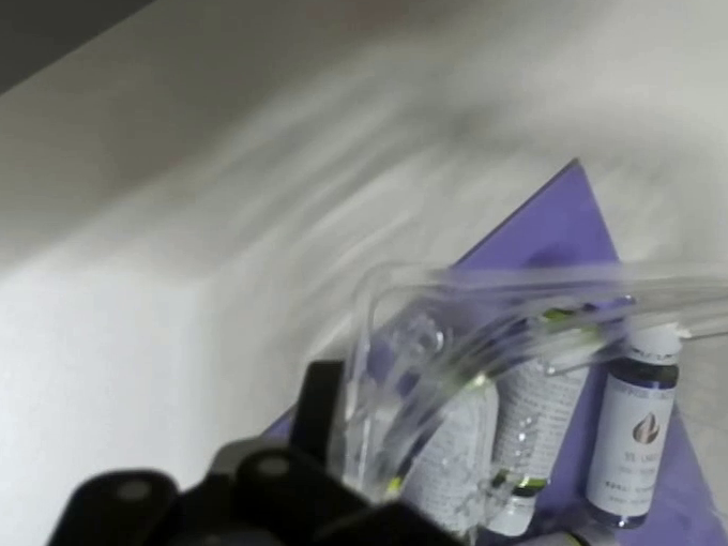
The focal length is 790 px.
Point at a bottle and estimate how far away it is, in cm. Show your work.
Pixel: (639, 380)
Endpoints: (615, 528), (650, 327)
Size in pixels = sqrt((650 - 615)^2 + (528 - 327)^2) = 204 px
True size: about 7.8 cm
Distance from the camera = focal length * true size / size in pixels = 790 * 7.8 / 204 = 30.2 cm
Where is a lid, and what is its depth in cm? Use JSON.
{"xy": [511, 522], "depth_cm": 26.1}
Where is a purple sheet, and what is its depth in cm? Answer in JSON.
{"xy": [554, 233], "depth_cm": 26.3}
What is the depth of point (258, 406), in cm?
22.3
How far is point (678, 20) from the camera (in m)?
0.269
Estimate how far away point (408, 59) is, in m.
0.217
